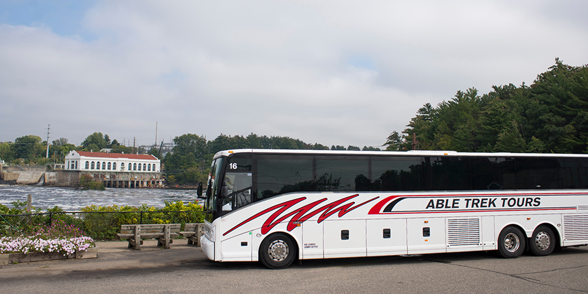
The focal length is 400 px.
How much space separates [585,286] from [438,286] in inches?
119

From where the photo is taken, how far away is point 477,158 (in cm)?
1198

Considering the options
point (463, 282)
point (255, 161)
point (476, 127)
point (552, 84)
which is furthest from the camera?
point (476, 127)

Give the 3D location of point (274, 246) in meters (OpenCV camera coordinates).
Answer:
(-0.51, 2.59, 10.40)

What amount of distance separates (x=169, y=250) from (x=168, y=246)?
0.28 metres

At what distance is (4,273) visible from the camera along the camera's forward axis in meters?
9.33

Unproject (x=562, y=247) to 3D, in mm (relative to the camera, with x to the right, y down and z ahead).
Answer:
(9503, 3569, 14148)

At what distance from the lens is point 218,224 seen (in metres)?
10.1

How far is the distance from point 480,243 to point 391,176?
136 inches

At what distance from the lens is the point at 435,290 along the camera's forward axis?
7.95m

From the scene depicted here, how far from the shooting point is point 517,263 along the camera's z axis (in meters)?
11.0

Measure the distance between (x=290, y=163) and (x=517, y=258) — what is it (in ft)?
24.5

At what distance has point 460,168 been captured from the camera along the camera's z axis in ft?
39.0

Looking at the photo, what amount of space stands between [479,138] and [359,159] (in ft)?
177

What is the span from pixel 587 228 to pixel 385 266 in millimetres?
7253

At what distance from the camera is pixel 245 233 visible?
402 inches

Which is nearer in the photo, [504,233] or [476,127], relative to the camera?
[504,233]

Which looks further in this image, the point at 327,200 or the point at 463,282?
the point at 327,200

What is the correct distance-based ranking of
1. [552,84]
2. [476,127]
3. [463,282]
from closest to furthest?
[463,282] < [552,84] < [476,127]

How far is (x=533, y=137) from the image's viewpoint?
45750mm

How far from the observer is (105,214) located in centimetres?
1619

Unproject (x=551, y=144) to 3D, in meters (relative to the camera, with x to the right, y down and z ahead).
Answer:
(28.71, -0.33, 44.50)
